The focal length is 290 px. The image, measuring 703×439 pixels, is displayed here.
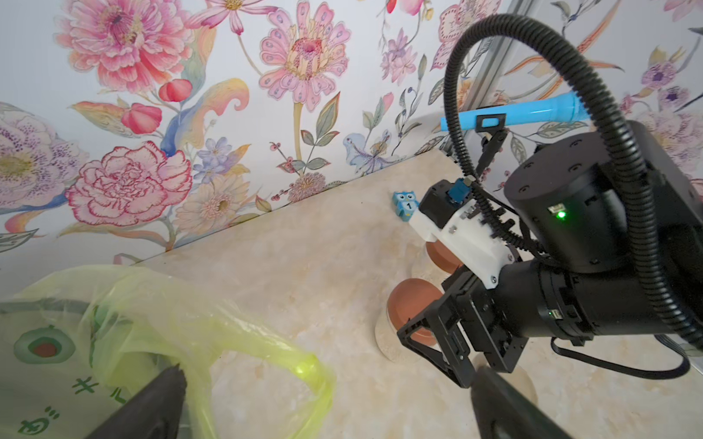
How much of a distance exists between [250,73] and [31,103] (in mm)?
235

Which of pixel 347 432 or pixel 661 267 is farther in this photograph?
pixel 347 432

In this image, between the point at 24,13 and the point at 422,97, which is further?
the point at 422,97

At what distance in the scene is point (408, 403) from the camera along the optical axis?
1.406 feet

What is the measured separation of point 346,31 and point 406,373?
492 mm

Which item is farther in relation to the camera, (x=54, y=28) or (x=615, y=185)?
(x=54, y=28)

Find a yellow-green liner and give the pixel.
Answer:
[231, 340]

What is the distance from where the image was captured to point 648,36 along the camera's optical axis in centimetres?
51.7

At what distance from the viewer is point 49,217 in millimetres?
349

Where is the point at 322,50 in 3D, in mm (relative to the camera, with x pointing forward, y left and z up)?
(435, 45, 237)

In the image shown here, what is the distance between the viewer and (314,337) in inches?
18.07

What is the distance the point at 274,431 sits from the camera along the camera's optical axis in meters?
0.377

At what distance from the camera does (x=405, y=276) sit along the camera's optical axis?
55.4 cm

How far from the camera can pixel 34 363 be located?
19.9 centimetres

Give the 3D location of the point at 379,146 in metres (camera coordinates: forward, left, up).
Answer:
(0.677, -0.060, 0.156)

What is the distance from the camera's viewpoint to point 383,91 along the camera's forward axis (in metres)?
0.569

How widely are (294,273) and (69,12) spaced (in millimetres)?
412

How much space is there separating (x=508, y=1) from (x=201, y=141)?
2.138ft
